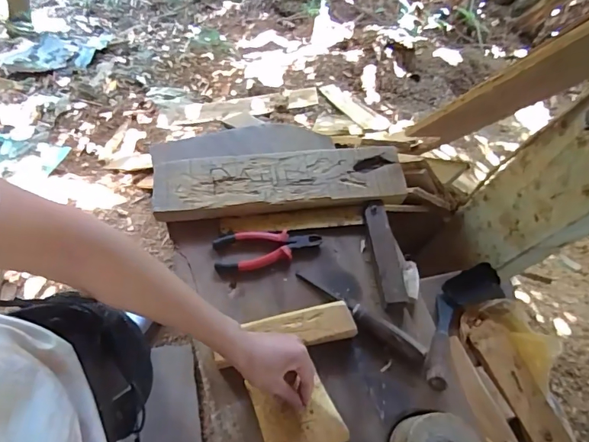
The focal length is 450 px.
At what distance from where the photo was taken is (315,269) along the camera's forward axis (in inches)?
30.45

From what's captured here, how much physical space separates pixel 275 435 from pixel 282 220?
355 mm

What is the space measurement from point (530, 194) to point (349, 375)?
0.428m

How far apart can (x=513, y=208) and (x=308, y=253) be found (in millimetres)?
375

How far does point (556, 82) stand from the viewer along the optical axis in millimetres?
879

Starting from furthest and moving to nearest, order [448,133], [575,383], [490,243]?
1. [575,383]
2. [448,133]
3. [490,243]

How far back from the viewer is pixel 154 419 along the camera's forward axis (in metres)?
1.281

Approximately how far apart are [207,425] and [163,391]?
166 millimetres

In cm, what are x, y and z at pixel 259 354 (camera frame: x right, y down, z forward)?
(-4.5, 16.9, 56.5)

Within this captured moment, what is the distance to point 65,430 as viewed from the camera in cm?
40.7

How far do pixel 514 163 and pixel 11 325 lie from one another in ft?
2.596

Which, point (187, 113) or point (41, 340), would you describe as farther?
point (187, 113)

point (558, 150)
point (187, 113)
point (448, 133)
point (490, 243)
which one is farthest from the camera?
point (187, 113)

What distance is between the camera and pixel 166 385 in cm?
133.1

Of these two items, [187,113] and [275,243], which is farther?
[187,113]

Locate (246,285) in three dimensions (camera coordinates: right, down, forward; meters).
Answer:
(-0.084, 0.109, 0.749)

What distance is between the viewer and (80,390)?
45.4 centimetres

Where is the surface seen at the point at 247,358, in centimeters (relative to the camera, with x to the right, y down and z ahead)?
(-6.0, 17.2, 56.0)

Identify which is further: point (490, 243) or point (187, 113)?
point (187, 113)

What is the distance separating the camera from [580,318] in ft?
5.679

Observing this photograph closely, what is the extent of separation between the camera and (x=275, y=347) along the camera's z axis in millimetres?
583

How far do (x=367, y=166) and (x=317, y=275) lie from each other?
0.230 metres

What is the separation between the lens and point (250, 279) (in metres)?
0.753
